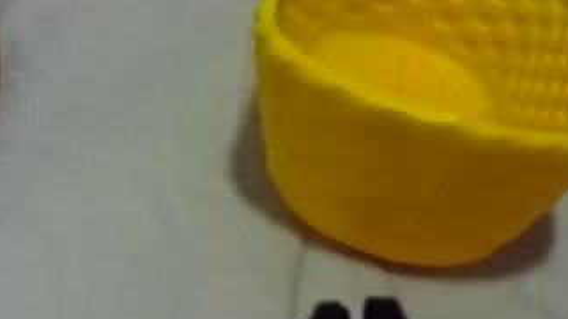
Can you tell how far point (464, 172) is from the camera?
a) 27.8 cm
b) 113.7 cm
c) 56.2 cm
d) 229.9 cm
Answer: a)
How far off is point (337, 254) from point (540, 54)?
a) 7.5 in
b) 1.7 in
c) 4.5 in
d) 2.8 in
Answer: a)
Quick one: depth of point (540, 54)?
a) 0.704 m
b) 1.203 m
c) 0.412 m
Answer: c)
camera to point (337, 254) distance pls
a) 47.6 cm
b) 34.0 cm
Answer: b)
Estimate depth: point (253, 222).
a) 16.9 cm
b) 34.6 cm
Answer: b)
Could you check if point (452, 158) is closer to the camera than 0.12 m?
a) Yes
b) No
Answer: b)
